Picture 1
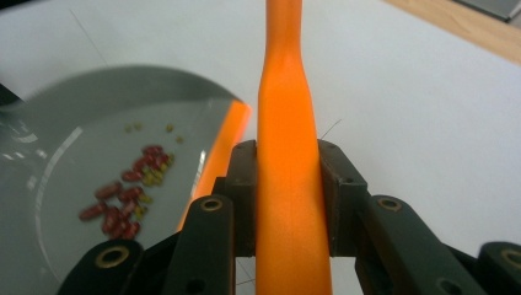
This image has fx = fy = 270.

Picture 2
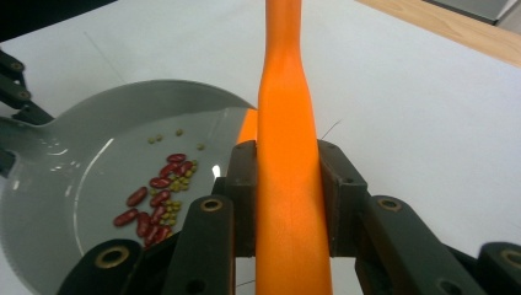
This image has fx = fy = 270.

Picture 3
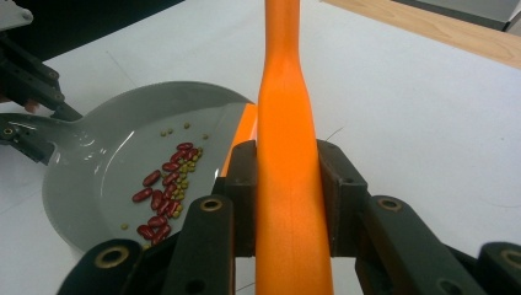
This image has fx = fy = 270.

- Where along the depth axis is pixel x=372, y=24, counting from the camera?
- 0.348m.
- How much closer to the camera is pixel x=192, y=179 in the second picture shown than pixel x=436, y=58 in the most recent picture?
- 0.083m.
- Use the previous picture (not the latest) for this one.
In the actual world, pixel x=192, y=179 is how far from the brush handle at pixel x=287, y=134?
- 0.132m.
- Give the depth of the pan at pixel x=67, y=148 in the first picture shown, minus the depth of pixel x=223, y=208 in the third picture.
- 0.141m.
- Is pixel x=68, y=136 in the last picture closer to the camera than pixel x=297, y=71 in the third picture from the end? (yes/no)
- No.
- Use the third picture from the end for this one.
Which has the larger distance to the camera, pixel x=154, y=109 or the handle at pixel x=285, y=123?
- Pixel x=154, y=109.
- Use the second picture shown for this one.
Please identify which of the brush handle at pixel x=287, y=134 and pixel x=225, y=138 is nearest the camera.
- The brush handle at pixel x=287, y=134.
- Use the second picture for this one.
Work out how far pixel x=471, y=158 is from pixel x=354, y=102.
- 0.099m.
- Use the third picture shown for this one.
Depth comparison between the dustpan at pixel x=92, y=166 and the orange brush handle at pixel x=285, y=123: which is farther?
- The dustpan.
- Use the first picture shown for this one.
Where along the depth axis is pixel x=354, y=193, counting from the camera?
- 0.075m.
